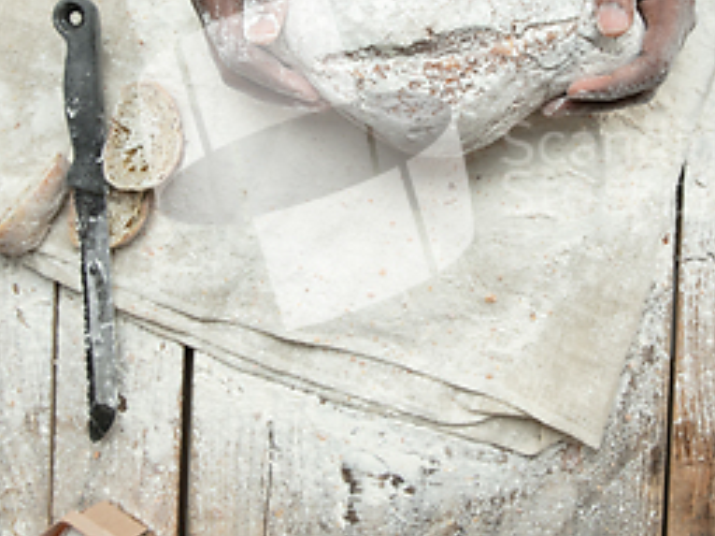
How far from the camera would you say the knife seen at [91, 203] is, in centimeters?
It's roughly 64.7 centimeters from the lens.
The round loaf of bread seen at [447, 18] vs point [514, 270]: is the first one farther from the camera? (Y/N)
N
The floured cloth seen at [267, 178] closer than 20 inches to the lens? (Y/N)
N
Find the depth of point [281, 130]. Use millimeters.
679 millimeters from the camera.
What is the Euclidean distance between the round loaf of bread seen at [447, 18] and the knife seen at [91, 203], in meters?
0.280 meters
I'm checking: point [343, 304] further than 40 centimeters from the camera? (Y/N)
Y
